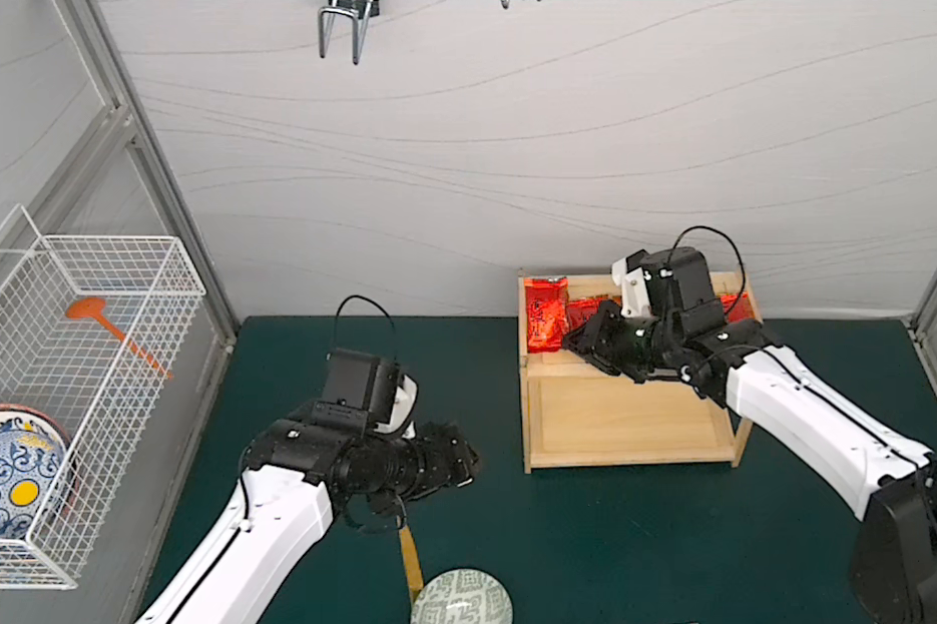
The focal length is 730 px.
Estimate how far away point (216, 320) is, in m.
1.22
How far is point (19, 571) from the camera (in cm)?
58.2
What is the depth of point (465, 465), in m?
0.74
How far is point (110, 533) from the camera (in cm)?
63.9
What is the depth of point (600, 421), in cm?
109.2
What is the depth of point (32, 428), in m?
0.62
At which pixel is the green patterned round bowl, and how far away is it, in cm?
(462, 616), 90.2 cm
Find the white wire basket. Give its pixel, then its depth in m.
(17, 430), 0.624 m
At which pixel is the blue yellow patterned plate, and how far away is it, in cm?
(3, 470), 63.6 cm
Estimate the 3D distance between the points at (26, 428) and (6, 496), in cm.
6.5
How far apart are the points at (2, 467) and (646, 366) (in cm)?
60.9
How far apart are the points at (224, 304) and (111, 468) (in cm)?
61.8
